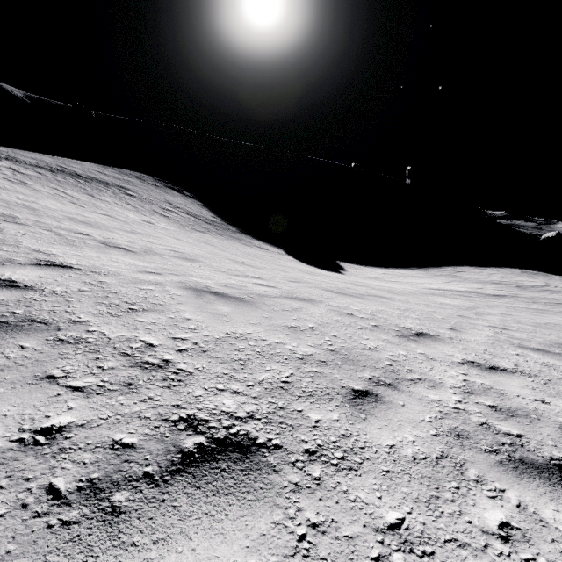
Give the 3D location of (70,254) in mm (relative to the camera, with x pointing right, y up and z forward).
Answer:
(-3868, 493, 5168)

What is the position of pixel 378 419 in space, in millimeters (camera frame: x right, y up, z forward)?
(732, -1043, 2119)

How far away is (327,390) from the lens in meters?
2.37

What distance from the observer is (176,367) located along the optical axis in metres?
2.24

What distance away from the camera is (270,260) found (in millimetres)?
16266

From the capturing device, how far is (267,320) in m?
3.77

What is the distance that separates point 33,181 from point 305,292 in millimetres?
18713

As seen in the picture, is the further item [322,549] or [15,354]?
[15,354]

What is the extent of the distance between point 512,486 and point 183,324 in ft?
9.55

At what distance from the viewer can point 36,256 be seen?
438 centimetres

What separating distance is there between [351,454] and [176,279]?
3986 millimetres

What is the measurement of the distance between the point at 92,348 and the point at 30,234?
5521 mm

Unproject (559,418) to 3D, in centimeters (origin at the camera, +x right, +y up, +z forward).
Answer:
(260, -128, 262)

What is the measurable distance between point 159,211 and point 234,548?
81.7 ft

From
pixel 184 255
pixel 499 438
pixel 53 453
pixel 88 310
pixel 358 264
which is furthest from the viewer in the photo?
pixel 358 264

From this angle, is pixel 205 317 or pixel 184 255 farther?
pixel 184 255

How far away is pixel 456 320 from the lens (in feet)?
22.2

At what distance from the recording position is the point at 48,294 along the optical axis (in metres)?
3.09

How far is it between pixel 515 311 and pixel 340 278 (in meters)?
7.35

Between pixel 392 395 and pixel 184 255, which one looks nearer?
pixel 392 395

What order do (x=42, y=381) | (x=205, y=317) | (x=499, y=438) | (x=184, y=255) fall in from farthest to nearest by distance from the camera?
(x=184, y=255) > (x=205, y=317) > (x=499, y=438) > (x=42, y=381)

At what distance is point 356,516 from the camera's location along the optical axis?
132cm

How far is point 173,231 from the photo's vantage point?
16078 millimetres
